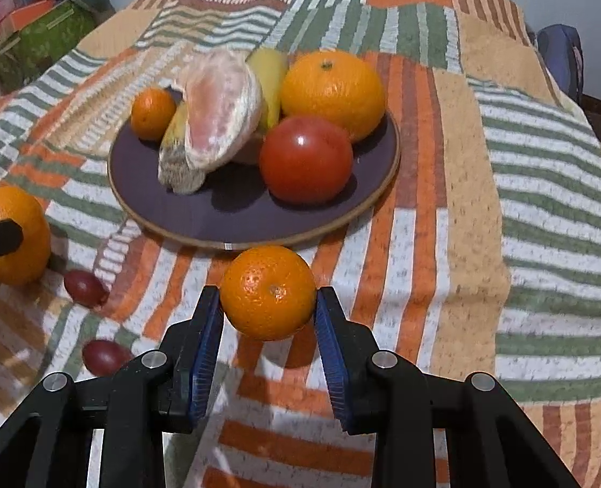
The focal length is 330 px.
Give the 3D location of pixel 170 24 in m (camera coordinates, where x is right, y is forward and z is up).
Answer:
(-0.165, 0.343, 0.287)

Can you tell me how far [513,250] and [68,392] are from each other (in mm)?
198

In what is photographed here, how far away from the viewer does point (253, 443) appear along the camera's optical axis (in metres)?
0.123

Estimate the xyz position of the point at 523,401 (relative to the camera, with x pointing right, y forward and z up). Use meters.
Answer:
(0.107, 0.119, -0.076)

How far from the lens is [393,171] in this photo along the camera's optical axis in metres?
0.181

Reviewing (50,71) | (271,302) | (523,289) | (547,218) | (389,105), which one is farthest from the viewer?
(50,71)

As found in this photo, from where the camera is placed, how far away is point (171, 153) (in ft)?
0.557

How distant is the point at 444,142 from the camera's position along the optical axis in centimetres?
20.1

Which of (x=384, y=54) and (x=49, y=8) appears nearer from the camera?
(x=384, y=54)

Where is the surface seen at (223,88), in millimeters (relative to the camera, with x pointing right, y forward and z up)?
(-41, 162, 84)

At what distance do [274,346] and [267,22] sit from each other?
1.201 feet

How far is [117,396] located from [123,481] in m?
0.024

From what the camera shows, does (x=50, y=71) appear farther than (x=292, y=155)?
Yes

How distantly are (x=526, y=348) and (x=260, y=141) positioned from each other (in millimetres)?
181

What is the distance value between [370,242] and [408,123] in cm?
10.5

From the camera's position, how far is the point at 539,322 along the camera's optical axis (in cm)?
13.4

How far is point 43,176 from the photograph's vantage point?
216 mm

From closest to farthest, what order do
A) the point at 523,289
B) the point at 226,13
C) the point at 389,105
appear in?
the point at 523,289 < the point at 389,105 < the point at 226,13

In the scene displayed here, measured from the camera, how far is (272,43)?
0.311 m

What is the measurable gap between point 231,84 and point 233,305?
0.121 meters

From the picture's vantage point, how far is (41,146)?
227 millimetres

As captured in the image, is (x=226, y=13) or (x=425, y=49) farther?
(x=226, y=13)

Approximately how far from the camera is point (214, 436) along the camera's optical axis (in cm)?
12.3
